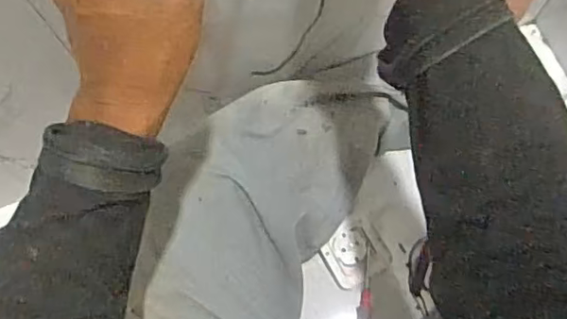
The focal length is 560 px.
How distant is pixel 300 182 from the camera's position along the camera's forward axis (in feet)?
2.02

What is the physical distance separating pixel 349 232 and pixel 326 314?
10.5 cm

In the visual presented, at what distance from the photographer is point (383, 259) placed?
70.0 centimetres

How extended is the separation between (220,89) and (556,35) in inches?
18.31

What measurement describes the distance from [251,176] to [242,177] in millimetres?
14

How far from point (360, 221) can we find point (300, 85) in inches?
7.80

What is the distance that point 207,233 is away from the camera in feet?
1.74

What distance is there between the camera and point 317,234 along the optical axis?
25.82 inches

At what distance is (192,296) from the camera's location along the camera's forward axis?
51.8cm

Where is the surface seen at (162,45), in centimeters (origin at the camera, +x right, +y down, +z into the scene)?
(-6.7, -6.3, 31.1)

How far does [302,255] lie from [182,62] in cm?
36.7

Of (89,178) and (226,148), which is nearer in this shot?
(89,178)

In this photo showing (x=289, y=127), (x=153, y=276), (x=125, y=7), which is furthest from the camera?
(x=289, y=127)

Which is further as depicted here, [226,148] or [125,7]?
[226,148]

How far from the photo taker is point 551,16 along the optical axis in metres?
0.76

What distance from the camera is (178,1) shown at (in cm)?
30.8

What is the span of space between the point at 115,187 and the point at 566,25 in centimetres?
66.0

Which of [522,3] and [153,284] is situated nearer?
[153,284]

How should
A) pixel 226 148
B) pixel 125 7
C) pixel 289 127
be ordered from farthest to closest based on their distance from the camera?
pixel 289 127, pixel 226 148, pixel 125 7

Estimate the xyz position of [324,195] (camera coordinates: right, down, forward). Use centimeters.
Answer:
(4.7, 4.1, 63.7)

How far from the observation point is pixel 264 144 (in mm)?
597

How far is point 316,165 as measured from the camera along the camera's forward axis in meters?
0.63

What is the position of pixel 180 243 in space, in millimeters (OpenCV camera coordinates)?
(-95, 77, 516)
